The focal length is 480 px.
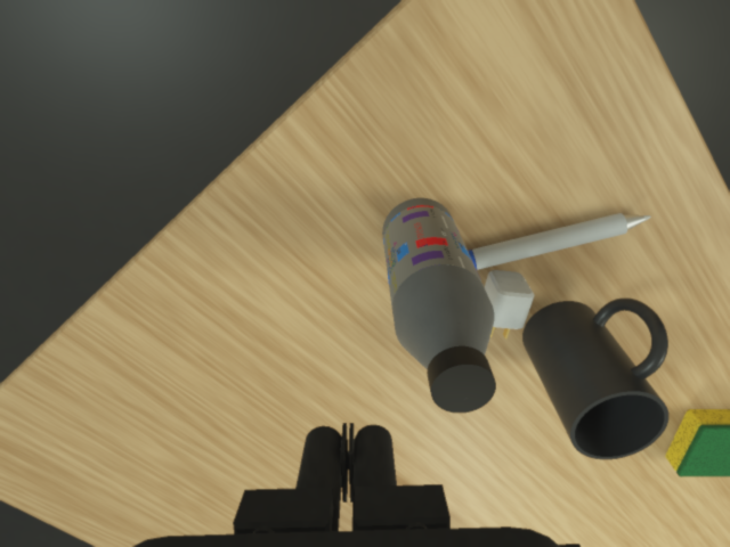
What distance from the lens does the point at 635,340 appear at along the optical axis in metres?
0.427

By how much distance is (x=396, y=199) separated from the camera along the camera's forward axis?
0.356m

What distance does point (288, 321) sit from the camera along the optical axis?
40.8cm

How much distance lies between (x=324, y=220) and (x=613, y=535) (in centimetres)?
52.2

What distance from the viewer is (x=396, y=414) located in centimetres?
46.5

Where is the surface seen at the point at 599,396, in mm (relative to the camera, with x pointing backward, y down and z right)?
(-316, 80, 153)

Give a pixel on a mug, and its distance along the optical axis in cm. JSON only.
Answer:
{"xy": [598, 375], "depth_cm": 32.9}

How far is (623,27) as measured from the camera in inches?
11.90

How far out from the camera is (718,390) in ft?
1.509

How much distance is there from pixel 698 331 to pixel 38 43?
3.512 feet

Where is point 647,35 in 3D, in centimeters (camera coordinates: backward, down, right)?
(-30.5, -15.0, 17.8)

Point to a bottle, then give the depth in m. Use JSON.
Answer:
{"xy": [439, 303], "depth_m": 0.244}

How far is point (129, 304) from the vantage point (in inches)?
15.56

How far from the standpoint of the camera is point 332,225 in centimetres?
36.4

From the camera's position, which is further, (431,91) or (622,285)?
(622,285)

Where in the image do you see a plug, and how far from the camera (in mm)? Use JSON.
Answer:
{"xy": [509, 299], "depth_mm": 357}

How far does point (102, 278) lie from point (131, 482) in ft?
2.343

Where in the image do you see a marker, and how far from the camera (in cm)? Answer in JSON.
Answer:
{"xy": [554, 239], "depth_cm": 35.9}

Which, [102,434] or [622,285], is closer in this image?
[622,285]

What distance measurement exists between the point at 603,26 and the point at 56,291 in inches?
46.80

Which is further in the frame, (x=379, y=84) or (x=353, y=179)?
(x=353, y=179)
